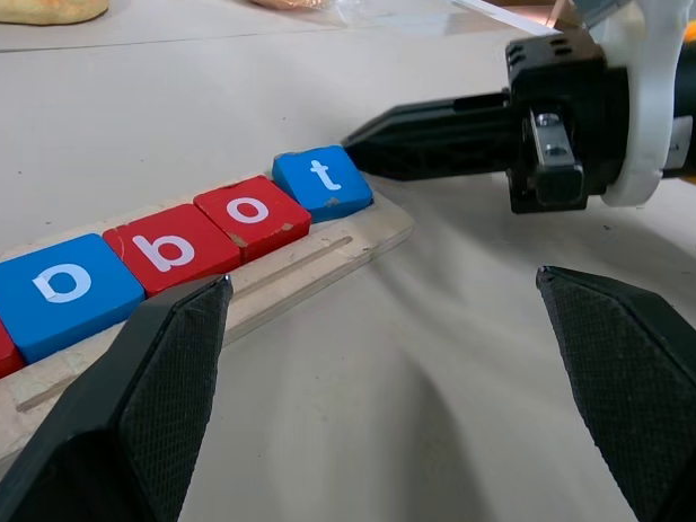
Input: What's the camera's distance to the letter blocks at (167, 250)?
A. 251mm
B. 134mm
Output: B. 134mm
Input: Would you say the surface at (616, 468) is behind the surface at (231, 230), depth-wise, from the camera's view?
A. Yes
B. No
Output: B. No
Input: What's the spatial distance between the wooden tray at (325, 259) and the letter blocks at (167, 250)?
A. 180mm
B. 52mm
C. 119mm
D. 79mm
Output: B. 52mm
